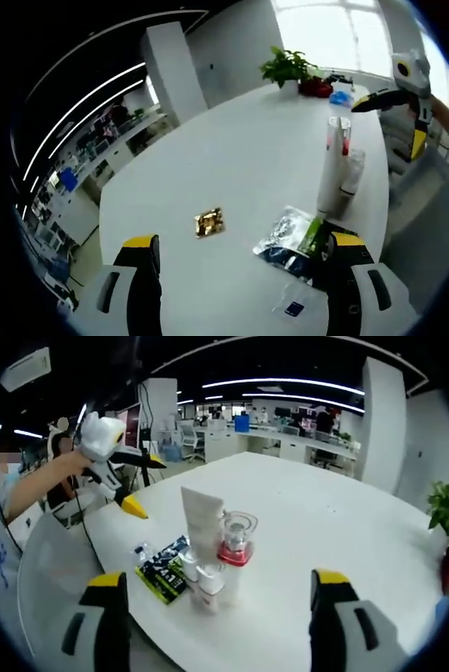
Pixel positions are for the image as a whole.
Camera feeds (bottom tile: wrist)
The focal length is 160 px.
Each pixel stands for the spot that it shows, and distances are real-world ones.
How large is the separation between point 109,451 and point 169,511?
0.299 meters

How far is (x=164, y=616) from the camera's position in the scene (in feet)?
0.662

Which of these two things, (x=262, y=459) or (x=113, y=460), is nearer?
(x=113, y=460)

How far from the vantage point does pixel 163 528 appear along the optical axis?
0.406 metres

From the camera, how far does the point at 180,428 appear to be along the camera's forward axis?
344.9cm

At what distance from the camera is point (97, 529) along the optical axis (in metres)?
0.378

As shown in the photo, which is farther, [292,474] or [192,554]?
[292,474]

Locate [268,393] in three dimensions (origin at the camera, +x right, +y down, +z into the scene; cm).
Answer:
(156.3, -383.8, 447.6)

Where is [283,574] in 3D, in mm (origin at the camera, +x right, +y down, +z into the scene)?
(117, 140, 284)

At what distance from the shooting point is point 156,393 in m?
3.443

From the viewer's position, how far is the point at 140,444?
0.592 m

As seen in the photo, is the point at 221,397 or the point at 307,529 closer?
the point at 307,529

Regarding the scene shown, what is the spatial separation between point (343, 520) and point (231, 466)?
2.078 feet

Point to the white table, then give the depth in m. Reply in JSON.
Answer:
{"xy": [335, 533], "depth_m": 0.379}

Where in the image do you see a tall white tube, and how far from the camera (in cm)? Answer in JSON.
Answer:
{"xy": [199, 519], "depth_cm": 18.7}

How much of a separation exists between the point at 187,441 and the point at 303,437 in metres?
2.629

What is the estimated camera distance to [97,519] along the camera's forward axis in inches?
16.65

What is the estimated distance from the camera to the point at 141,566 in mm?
289

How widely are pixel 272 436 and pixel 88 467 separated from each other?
2717 mm
